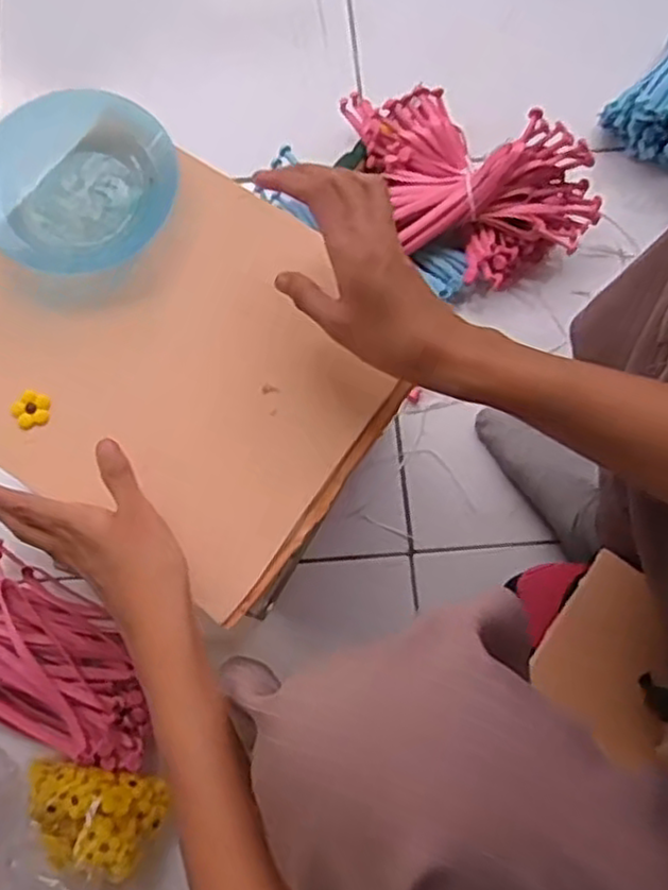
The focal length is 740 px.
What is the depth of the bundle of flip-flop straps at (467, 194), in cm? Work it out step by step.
Edge pixels: (356, 168), (589, 168)
Actual span ≈ 22.1 cm
Span in pixels = 589 − 356 = 233 px
Depth = focal length × actual span ÷ span in pixels = 740 × 22.1 ÷ 233 = 70.2 cm
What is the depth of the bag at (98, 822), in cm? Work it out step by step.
Edge pixels: (29, 812), (168, 812)
Actual span ≈ 11.1 cm
Span in pixels = 168 − 29 = 139 px
Depth = focal length × actual span ÷ span in pixels = 740 × 11.1 ÷ 139 = 59.1 cm
